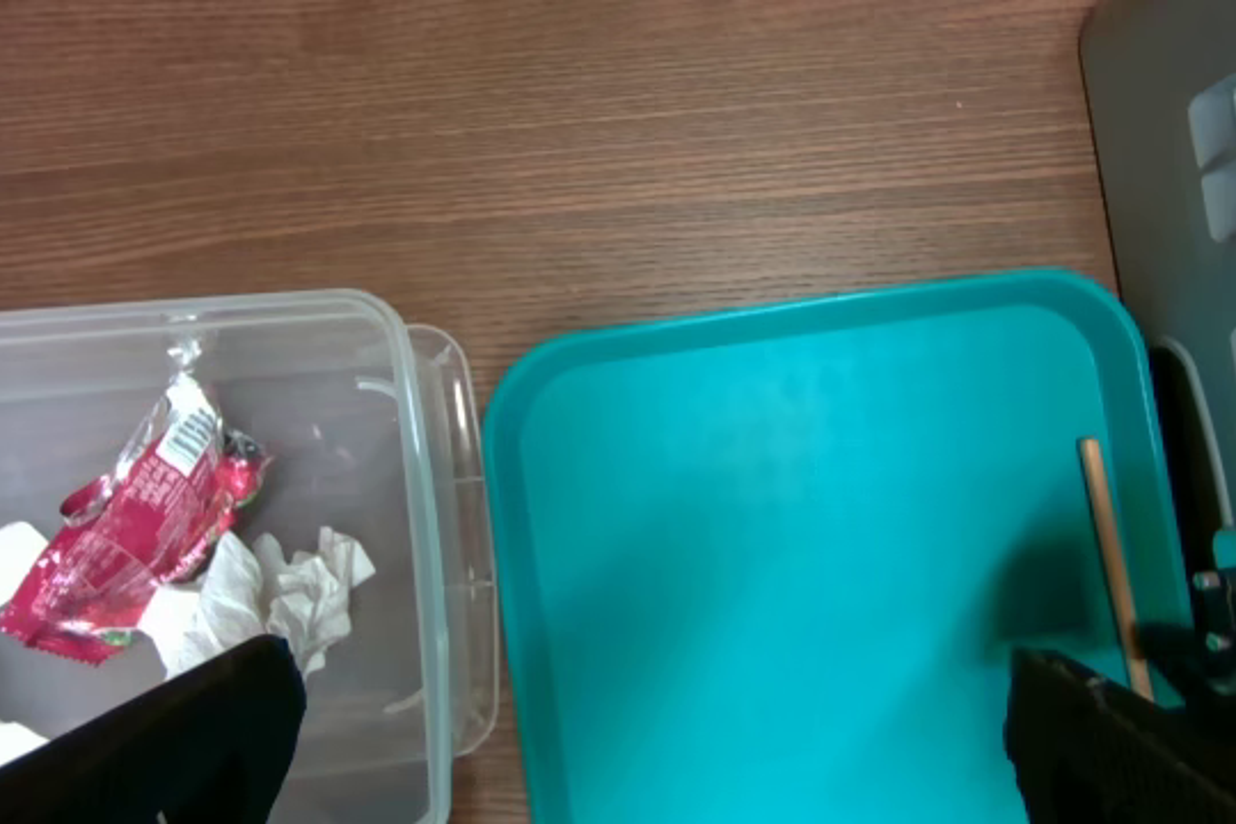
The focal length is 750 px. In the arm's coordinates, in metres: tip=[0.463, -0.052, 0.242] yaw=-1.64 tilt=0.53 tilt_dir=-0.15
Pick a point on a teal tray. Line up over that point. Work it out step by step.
Teal tray: pixel (795, 516)
Where the gripper would land: (626, 527)
Offset right in the picture ≈ 0.077 m
Offset up in the picture ≈ 0.006 m
Picture right, in the arm's axes = (cos(yaw), sin(yaw)) = (cos(-1.64), sin(-1.64)) = (-0.069, -0.998)
Picture up, in the arm's axes = (-sin(yaw), cos(yaw)) = (0.998, -0.069)
Move = offset right × picture right + offset up × picture up = 0.077 × (-0.069, -0.998) + 0.006 × (0.998, -0.069) = (0.001, -0.077) m
Target = tip + move = (0.463, -0.052) + (0.001, -0.077) = (0.464, -0.129) m
Distance to move = √(0.001² + (-0.077)²) = 0.077 m
Lined up before the move (within 0.02 m)? 0.077 ≥ 0.02, so no
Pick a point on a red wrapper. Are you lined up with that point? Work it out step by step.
Red wrapper: pixel (147, 518)
Where the gripper would land: (626, 527)
Offset right in the picture ≈ -0.194 m
Offset up in the picture ≈ 0.004 m
Picture right, in the arm's axes = (cos(yaw), sin(yaw)) = (cos(-1.64), sin(-1.64)) = (-0.069, -0.998)
Picture up, in the arm's axes = (-sin(yaw), cos(yaw)) = (0.998, -0.069)
Move = offset right × picture right + offset up × picture up = -0.194 × (-0.069, -0.998) + 0.004 × (0.998, -0.069) = (0.017, 0.193) m
Target = tip + move = (0.463, -0.052) + (0.017, 0.193) = (0.480, 0.141) m
Distance to move = √(0.017² + 0.193²) = 0.194 m
Lined up (within 0.02 m)? 0.194 ≥ 0.02, so no
